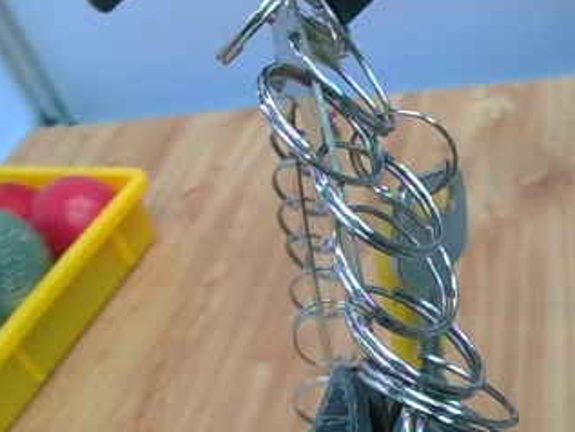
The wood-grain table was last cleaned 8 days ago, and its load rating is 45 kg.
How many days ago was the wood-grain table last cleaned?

The wood-grain table was last cleaned 8 days ago.

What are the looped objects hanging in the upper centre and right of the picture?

Linked metal rings

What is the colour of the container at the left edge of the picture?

The container is yellow.

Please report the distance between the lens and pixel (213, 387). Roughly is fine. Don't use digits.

Five hundred forty-one millimetres

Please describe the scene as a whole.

Numerous shiny metal rings hang in a cluster over a surface with a wood-grain appearance. A yellow container holding red and green round objects stands to the left, and a grey and yellow object lies behind the rings. The background is a pale bluish surface.

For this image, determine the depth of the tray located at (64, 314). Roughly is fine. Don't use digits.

Six hundred nine millimetres

